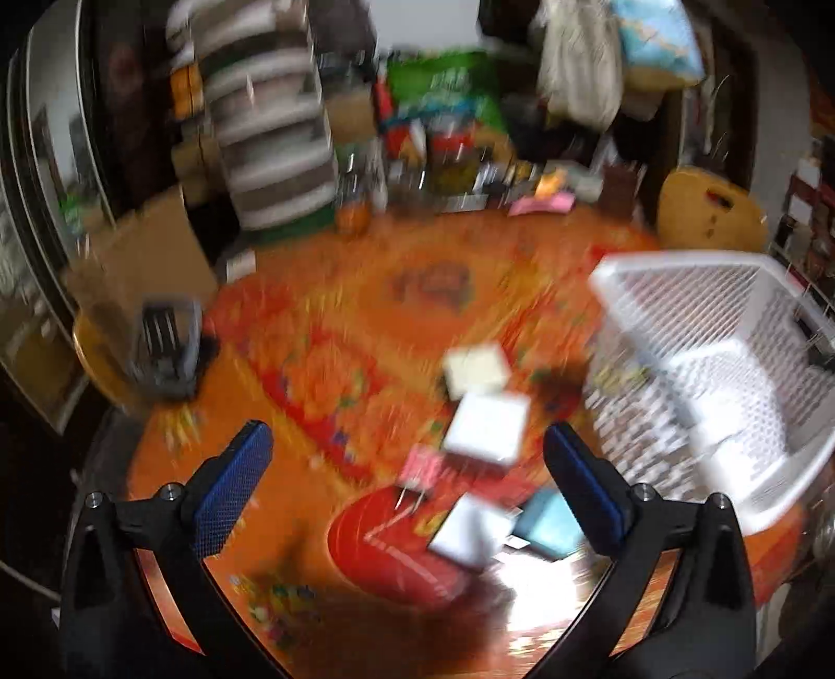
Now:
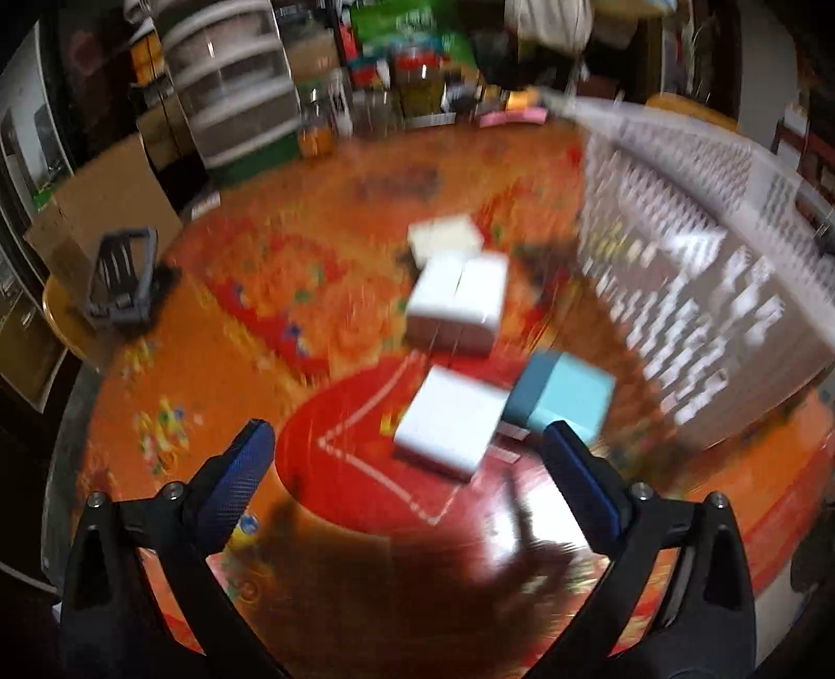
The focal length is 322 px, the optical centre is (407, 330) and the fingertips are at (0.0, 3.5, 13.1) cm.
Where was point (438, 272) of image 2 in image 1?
[471, 413]
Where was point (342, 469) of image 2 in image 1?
[383, 558]
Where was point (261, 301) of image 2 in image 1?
[308, 399]
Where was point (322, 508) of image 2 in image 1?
[366, 584]
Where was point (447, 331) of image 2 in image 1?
[475, 463]
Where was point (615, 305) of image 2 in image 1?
[612, 438]
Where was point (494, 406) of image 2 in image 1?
[505, 528]
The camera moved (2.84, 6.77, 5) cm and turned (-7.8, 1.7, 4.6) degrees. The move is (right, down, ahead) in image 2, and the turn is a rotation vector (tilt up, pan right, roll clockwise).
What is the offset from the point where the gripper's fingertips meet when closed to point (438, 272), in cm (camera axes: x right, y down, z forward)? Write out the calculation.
Same point in image 1: (471, 413)
Lens distortion: small
Corrected for the turn = (471, 413) rotated by (7.8, -1.7, -4.6) degrees = (464, 362)
Disparity in y = 362 - 272 = 90 px
Pixels from centre = 362 - 330 = 32 px
Depth = (focal length * move down - pixels from centre * move ahead) / disparity = (322 * 6.77 - 32 * 5) / 90 = (2179.94 - 160) / 90 = 2019.94 / 90 = 22.4 cm
Right of the camera = (x - centre x) * depth / focal length = (438 - 407) * 22.4 / 322 = 2.2 cm
Down from the camera = (y - centre y) * depth / focal length = (272 - 330) * 22.4 / 322 = -4.0 cm
Offset = (right, down, depth) - fingertips = (2.2, -4.0, 22.4) - (0.0, 3.5, 13.1) = (2.2, -7.5, 9.3) cm
Is that point where the fingertips would close? no
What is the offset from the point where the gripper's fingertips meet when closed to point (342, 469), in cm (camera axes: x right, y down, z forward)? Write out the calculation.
Same point in image 1: (383, 558)
Lens distortion: too large to triangulate
Depth ≈ 18.0 cm
Right of the camera ≈ -3.9 cm
Down from the camera ≈ 8.4 cm
Offset = (right, down, depth) - fingertips = (-3.9, 8.4, 18.0) - (0.0, 3.5, 13.1) = (-3.9, 4.9, 4.9) cm
Is that point where the fingertips would close? no
